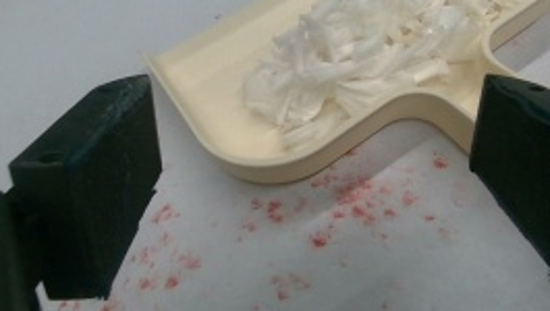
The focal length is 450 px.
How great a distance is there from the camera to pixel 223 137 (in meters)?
0.185

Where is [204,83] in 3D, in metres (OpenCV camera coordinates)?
(-0.032, -0.033, 0.203)

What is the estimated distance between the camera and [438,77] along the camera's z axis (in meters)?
0.169

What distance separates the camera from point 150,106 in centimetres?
10.1

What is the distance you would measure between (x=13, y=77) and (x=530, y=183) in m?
0.246

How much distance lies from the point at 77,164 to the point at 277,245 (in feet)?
0.312

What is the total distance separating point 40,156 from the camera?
0.236 feet

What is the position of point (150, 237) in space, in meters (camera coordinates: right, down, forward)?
(-0.046, 0.030, 0.169)

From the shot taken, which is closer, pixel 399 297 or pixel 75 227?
pixel 75 227

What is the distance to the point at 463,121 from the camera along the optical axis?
146mm

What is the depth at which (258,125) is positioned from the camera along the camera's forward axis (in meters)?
0.184

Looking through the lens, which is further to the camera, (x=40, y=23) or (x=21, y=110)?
(x=40, y=23)

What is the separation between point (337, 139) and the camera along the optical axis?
0.515 feet

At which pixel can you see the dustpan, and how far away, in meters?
[218, 79], 0.202 meters

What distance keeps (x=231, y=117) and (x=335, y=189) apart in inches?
2.22

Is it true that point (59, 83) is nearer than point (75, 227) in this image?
No

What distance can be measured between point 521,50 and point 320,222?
0.107 meters

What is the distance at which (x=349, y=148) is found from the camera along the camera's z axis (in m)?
0.166
